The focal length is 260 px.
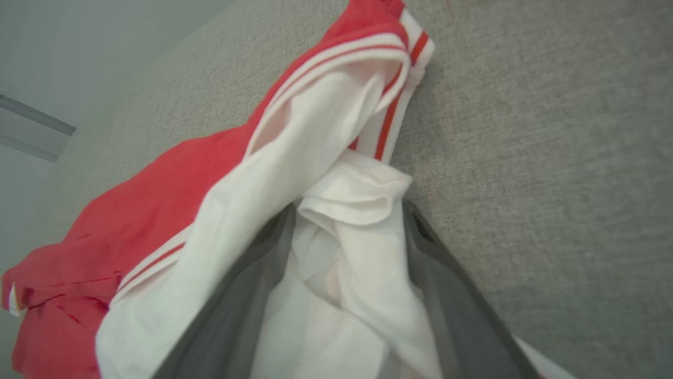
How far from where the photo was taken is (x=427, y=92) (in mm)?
103

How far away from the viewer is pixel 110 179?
0.245m

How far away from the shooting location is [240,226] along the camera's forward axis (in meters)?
0.079

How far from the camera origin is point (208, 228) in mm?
85

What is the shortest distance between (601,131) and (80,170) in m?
0.486

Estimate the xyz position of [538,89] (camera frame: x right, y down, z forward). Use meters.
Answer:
(0.067, -0.033, 0.084)

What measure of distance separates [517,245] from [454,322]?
31 mm

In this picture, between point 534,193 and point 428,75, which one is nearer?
point 534,193

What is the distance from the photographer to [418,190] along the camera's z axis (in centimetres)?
9.2

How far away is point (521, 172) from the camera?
7.9 cm

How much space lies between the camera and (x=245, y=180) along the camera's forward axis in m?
0.081

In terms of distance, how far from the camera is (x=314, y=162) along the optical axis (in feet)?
0.278

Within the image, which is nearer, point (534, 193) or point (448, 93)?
point (534, 193)

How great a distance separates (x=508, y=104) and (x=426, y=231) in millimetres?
52

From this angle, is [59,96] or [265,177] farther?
[59,96]

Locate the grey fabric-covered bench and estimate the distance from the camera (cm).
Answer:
(552,132), 7.8 cm

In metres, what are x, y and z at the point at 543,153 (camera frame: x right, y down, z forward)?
(0.063, -0.010, 0.078)

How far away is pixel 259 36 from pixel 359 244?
0.577 ft
